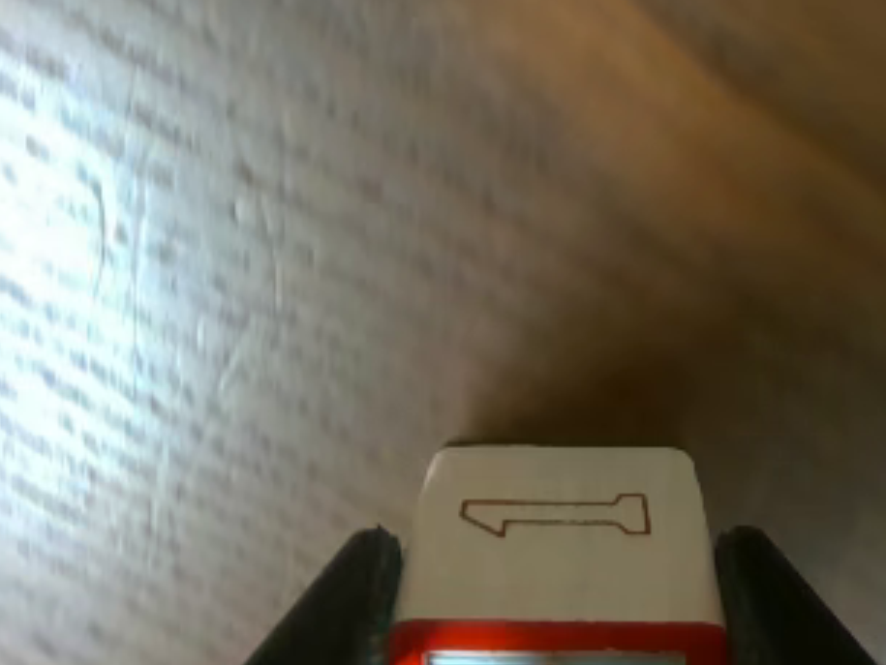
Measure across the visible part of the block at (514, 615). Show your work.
Real span ≈ 2.7 cm
Edge pixels: (396, 615), (721, 615)
Span in pixels = 721 − 396 = 325 px
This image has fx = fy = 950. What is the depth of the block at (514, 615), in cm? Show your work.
Distance = focal length × real span / span in pixels = 950 × 2.7 / 325 = 7.9 cm
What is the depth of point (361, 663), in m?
0.076
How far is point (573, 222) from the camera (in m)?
0.101
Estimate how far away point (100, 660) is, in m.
0.119
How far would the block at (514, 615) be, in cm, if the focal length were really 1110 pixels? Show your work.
Distance = focal length × real span / span in pixels = 1110 × 2.7 / 325 = 9.2 cm
